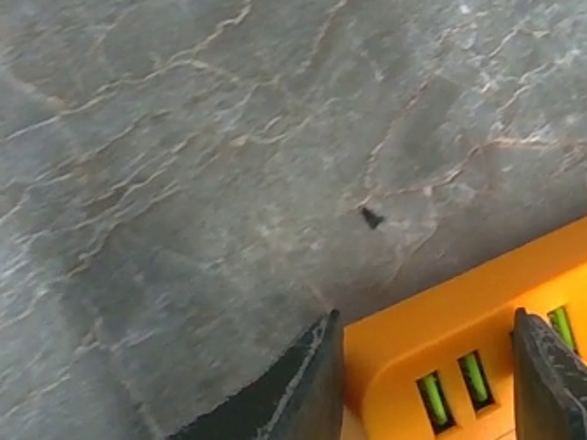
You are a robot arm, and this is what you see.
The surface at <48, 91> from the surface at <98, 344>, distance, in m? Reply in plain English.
Somewhere around 0.049 m.
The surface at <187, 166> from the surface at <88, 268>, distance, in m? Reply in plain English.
Somewhere around 0.027 m.
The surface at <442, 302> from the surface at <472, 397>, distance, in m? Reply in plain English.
Somewhere around 0.023 m.
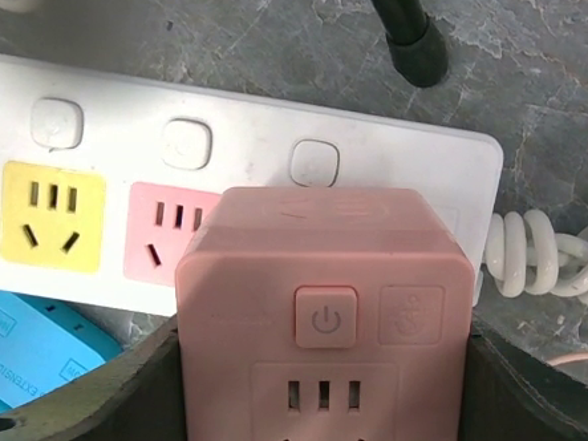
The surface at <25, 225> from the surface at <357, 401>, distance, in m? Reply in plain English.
Somewhere around 0.133 m.
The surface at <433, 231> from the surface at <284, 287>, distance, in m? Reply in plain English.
Somewhere around 0.036 m.
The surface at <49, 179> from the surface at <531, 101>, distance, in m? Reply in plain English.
Somewhere around 0.170 m.
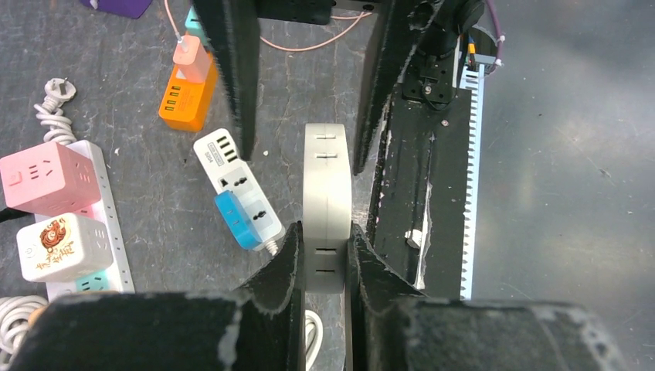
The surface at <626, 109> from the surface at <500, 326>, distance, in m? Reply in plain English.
Somewhere around 0.620 m.
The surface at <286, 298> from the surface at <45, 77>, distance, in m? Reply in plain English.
Somewhere around 0.609 m.
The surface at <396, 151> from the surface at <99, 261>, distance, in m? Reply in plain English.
Somewhere around 0.375 m.
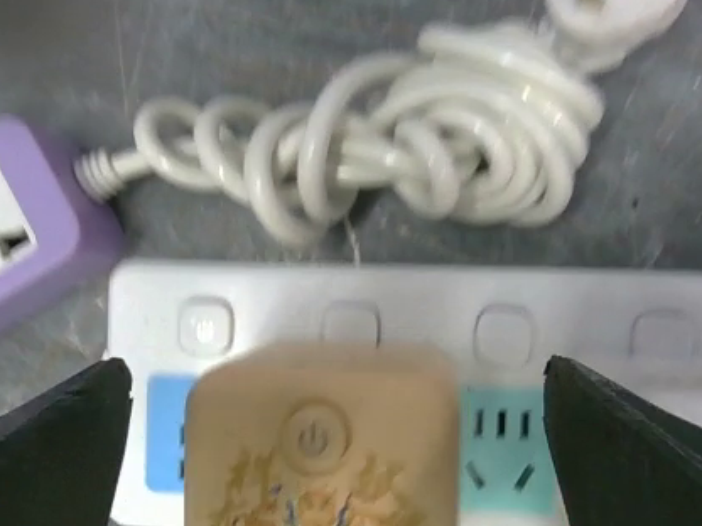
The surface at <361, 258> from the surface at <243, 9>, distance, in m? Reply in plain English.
Somewhere around 0.091 m.
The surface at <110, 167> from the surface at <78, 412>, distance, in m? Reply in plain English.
Somewhere around 0.128 m.
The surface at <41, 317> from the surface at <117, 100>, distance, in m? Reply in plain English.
Somewhere around 0.078 m.
